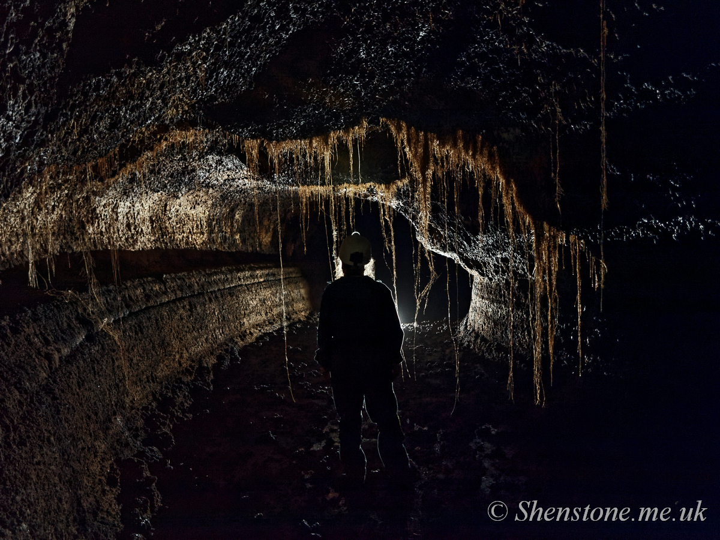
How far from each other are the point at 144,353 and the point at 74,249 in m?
2.18

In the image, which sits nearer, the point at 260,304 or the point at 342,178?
the point at 342,178

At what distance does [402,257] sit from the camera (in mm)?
12062

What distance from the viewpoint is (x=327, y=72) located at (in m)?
3.80

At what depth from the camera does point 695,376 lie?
3951 mm

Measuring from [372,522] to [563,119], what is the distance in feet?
11.2

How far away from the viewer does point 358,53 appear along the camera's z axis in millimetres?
3525

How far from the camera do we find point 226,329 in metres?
6.86

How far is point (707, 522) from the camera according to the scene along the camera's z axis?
2889mm

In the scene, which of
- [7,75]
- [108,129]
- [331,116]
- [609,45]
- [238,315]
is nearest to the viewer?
[7,75]

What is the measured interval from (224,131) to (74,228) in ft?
8.31

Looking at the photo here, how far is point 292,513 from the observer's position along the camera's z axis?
3.02 metres

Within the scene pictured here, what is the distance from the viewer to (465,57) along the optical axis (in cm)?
341

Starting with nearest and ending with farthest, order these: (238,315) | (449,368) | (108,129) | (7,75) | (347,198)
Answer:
(7,75), (108,129), (449,368), (238,315), (347,198)

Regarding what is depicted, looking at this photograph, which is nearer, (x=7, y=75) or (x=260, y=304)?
(x=7, y=75)

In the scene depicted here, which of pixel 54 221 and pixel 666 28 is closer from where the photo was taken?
pixel 666 28

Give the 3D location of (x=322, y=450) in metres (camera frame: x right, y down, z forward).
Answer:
(-0.33, 1.60, 3.84)

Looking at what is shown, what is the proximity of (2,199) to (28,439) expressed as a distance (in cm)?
236

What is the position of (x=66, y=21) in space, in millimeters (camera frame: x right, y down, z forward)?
(-1678, -1420, 2471)

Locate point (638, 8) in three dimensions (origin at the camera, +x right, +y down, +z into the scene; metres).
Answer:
(1.79, -1.68, 2.77)

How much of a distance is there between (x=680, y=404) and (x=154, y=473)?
4631 millimetres

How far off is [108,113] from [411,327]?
7013 mm

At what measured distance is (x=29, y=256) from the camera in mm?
4836
